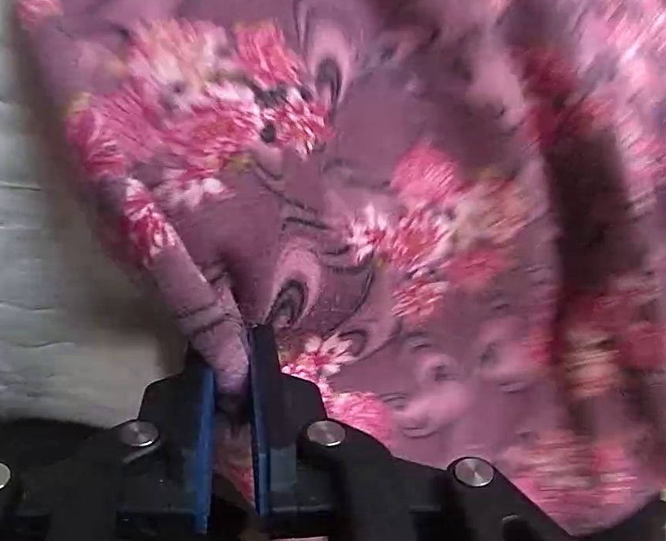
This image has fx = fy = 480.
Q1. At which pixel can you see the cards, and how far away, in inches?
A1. I don't see any cards in this image.

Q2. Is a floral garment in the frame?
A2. Yes.

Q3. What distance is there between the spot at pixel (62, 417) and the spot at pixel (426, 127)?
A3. 7.0 in.

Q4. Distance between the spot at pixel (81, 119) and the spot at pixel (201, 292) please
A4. 2.2 in.

